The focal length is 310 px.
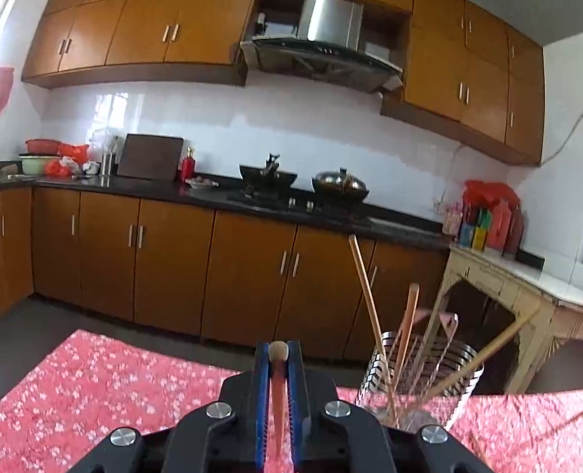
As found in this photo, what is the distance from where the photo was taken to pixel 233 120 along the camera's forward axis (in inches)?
70.30

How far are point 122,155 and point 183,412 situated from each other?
6.069 ft

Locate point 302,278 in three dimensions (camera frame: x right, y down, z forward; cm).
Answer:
(4.8, 18.9, 140.1)

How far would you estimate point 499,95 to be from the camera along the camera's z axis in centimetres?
144.3

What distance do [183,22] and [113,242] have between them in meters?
1.235

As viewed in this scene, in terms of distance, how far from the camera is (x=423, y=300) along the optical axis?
4.722ft

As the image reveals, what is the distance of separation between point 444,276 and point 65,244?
1.933 m

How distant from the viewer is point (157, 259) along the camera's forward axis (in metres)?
1.358

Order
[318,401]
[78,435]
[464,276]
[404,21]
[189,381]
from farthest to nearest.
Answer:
[404,21], [464,276], [189,381], [78,435], [318,401]

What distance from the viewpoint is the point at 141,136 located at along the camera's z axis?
67.91 inches

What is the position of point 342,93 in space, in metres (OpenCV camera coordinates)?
(0.319, -0.898, 1.780)

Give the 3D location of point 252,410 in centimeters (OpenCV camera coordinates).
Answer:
(-1.0, 4.7, 7.4)

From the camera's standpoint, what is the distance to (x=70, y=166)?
1.584m

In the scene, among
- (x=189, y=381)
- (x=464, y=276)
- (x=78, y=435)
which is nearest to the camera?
(x=78, y=435)

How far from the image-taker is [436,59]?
4.597 ft

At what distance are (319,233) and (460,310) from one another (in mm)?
838

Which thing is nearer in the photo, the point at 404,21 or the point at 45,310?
the point at 45,310

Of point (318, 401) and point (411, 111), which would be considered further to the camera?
point (411, 111)

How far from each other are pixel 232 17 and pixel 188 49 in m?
0.293

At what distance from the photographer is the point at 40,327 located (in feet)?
3.735

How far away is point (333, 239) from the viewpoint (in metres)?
1.372

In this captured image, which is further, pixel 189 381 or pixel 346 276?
pixel 346 276

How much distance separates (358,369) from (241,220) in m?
0.966
